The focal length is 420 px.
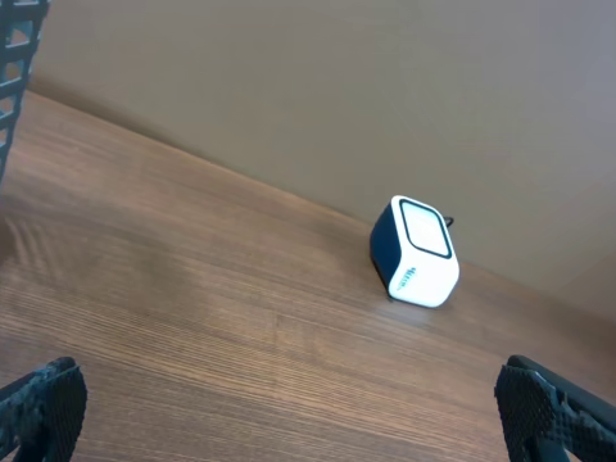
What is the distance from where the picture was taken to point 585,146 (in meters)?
0.620

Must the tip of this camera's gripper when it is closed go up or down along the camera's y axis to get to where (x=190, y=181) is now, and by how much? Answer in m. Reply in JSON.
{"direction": "up", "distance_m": 0.097}

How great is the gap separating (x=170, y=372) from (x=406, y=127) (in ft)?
1.508

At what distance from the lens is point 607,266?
2.429ft

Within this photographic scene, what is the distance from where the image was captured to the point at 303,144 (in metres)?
0.603

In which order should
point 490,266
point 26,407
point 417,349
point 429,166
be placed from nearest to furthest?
point 26,407
point 417,349
point 429,166
point 490,266

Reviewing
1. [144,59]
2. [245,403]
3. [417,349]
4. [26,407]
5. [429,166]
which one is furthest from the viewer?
[429,166]

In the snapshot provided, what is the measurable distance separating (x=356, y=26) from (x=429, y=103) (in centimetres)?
14.4

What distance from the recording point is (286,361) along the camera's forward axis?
34.9 cm

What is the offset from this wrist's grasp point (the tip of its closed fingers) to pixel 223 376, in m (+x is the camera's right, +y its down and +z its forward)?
(-0.058, 0.074, 0.210)

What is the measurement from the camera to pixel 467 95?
22.65 inches

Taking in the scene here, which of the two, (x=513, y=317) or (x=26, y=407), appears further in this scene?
(x=513, y=317)

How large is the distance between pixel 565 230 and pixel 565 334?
0.168 meters

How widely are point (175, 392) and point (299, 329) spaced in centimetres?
14.0

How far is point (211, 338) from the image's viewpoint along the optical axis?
0.330m

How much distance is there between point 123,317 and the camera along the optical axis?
12.11 inches

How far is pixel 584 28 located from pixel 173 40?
52.3 cm

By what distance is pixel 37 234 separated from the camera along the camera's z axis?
0.335 metres

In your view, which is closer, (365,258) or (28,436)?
(28,436)

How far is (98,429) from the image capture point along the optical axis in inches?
9.27

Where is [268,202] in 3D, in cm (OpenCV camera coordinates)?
(-5.5, -4.0, 58.1)

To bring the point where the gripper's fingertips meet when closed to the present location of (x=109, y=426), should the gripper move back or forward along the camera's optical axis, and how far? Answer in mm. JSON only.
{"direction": "forward", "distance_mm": 144}

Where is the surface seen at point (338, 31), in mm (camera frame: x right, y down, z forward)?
(38, -253, 528)

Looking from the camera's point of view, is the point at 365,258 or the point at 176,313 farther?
the point at 365,258

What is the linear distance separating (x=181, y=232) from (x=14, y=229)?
0.481 feet

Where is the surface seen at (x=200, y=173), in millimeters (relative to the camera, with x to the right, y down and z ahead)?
(-145, -77, 557)

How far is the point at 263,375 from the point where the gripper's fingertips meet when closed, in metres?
0.244
